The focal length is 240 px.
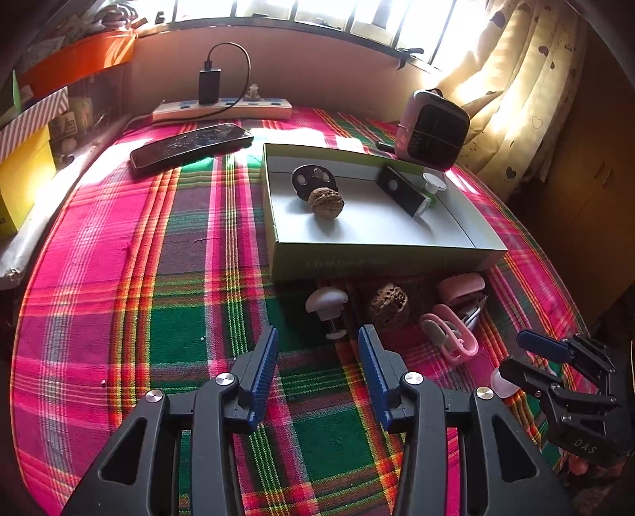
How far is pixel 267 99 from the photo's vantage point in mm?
388

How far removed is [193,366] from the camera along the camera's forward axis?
4.53 inches

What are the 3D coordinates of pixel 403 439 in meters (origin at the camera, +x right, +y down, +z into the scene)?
(0.050, 0.099, 0.111)

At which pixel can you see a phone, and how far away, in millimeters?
(191, 147), 238 millimeters

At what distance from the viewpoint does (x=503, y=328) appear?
183 millimetres

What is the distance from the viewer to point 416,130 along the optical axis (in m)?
0.31

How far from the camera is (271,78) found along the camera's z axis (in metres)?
0.43

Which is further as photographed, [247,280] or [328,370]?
[247,280]

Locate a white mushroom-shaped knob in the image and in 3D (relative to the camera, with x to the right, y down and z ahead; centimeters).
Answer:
[328, 306], at (0.6, 2.1, 13.7)

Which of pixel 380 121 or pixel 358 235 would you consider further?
pixel 380 121

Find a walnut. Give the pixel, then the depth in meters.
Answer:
(326, 201), 0.194 meters

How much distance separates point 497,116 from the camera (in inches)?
21.09

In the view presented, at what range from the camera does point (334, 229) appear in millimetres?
207

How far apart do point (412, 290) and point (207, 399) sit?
16.5cm

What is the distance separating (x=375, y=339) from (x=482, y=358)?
12.8cm

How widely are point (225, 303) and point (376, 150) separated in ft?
1.14

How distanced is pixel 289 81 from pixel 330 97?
11.3 centimetres

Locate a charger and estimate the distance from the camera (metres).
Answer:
(222, 109), 0.328 metres

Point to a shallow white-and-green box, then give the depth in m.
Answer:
(381, 262), 0.166 m

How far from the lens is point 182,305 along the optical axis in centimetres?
13.6

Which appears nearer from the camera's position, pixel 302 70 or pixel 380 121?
pixel 302 70

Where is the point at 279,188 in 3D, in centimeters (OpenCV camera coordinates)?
(-3.7, -7.9, 22.7)
